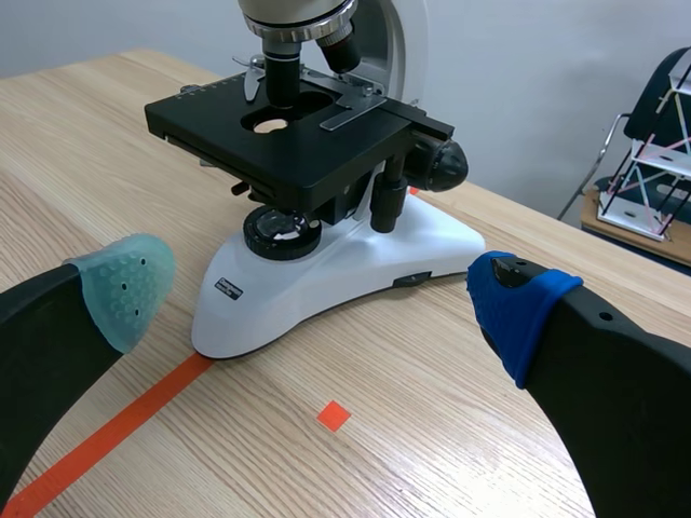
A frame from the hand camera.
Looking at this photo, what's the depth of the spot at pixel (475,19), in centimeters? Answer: Maybe 115.7 centimeters.
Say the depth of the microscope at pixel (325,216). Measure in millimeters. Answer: I'd say 371 millimeters.
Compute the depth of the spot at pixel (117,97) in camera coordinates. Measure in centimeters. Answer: About 68.1 centimeters.
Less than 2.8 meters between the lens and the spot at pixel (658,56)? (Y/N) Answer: Y
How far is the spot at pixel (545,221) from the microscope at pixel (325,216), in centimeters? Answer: Roughly 33.3 centimeters.
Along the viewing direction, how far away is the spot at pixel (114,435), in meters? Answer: Roughly 0.299 meters.
